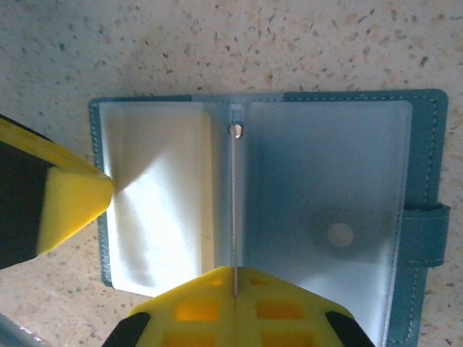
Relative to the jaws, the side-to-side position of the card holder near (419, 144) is 6.8 cm right.
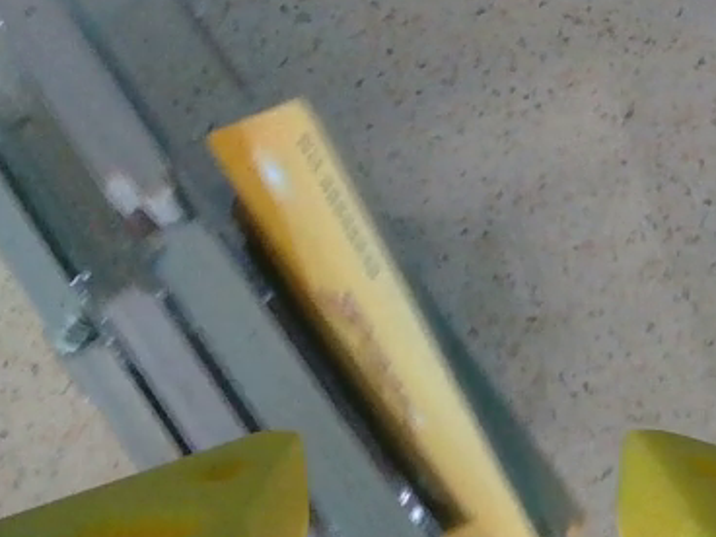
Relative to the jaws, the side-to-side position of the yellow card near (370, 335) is 1.6 cm left.
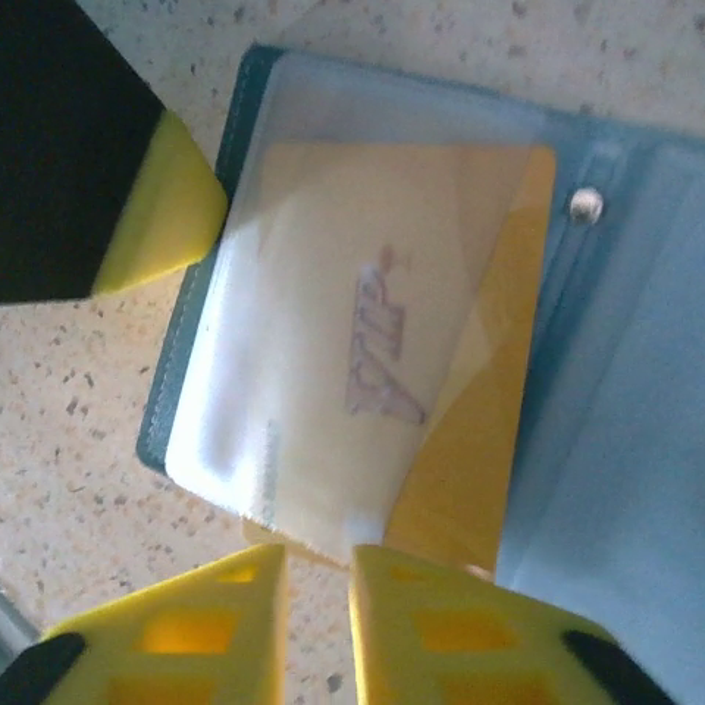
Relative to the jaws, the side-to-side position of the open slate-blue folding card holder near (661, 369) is 6.4 cm right.
